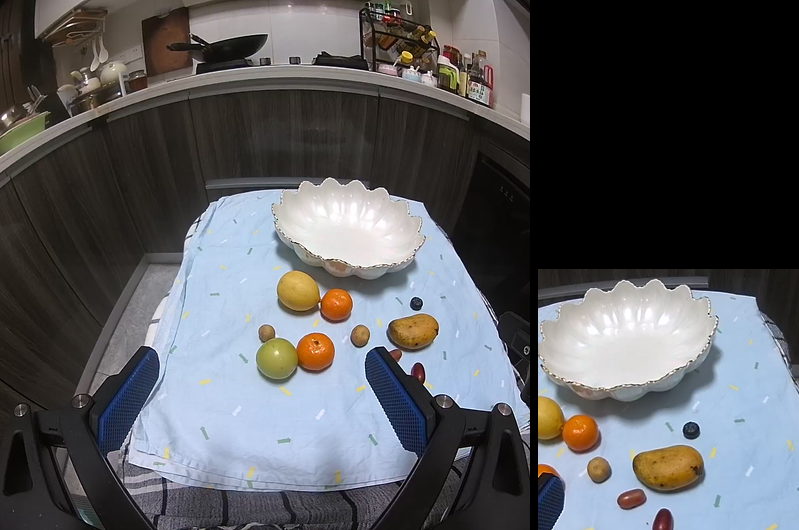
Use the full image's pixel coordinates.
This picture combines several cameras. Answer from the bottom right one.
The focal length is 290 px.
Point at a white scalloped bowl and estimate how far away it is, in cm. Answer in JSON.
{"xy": [626, 347], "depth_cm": 47.9}
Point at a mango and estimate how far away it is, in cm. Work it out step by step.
Pixel: (669, 467)
Endpoints: (636, 476), (703, 463)
Span in the image = √((703 − 636)² + (476 − 463)²) = 68 px
Actual span ≈ 7.3 cm
Distance = focal length × actual span ÷ span in the image = 290 × 7.3 ÷ 68 = 31.1 cm
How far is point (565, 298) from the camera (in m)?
0.82
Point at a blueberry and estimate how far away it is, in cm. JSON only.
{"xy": [691, 429], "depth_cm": 35.1}
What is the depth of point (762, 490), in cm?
29.7
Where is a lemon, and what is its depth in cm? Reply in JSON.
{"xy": [543, 418], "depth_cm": 32.7}
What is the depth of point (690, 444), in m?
0.35
